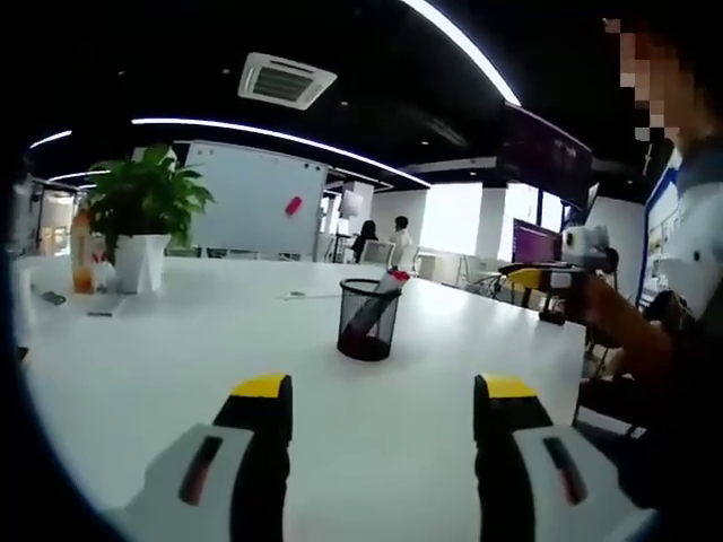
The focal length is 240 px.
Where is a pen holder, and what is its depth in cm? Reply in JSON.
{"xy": [367, 316], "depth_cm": 30.7}
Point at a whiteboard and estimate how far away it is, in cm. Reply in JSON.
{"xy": [252, 183], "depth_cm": 115.7}
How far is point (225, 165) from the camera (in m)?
1.033
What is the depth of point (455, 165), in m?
4.419
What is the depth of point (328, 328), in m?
0.415
